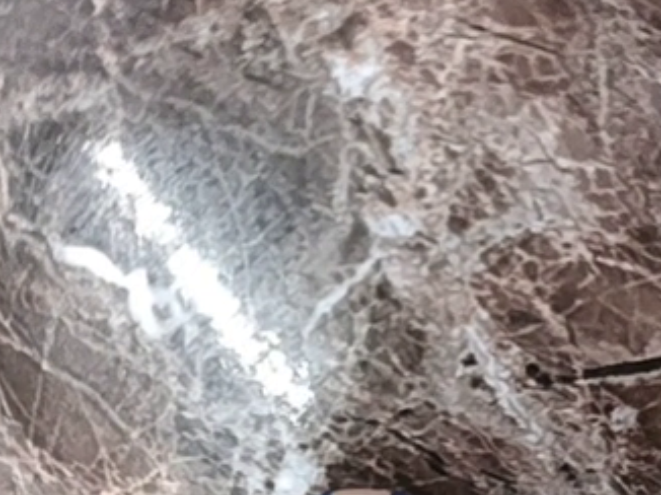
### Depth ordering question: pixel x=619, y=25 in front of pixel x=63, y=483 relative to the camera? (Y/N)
Y

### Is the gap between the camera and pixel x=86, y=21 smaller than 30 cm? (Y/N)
Y

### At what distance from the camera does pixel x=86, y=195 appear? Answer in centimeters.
12.1

